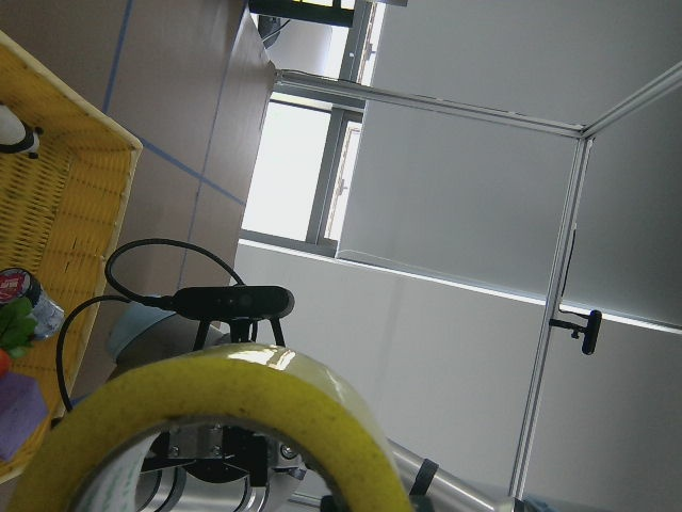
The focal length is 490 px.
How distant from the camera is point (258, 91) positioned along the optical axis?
138.2 cm

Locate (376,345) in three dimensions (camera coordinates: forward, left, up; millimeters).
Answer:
(2173, -157, -382)

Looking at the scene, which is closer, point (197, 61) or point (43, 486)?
point (43, 486)

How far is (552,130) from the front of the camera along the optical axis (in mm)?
1589

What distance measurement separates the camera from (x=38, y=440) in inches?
21.72

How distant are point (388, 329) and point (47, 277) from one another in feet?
5.542

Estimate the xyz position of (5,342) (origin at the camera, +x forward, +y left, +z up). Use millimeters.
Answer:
(482, 328, -83)

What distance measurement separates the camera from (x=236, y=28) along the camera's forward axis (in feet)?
3.597

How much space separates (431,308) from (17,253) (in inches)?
69.17

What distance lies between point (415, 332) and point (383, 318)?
0.149 meters

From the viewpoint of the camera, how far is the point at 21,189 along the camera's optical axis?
52.0 centimetres

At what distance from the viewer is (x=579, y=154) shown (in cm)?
147.4

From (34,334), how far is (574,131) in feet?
5.098

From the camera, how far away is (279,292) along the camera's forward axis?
346 millimetres

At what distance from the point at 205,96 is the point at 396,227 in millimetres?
1210

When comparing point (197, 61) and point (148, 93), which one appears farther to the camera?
point (197, 61)

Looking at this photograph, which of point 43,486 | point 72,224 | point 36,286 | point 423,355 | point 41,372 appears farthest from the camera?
point 423,355

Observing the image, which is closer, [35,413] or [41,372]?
[35,413]

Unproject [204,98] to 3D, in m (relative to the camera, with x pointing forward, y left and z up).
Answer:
(1.007, 0.279, 0.324)

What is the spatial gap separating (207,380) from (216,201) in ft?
3.765

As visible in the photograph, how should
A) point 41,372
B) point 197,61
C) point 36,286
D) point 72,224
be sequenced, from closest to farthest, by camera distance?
point 36,286 → point 41,372 → point 72,224 → point 197,61

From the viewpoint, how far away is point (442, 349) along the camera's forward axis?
83.74 inches

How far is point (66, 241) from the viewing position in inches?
23.66
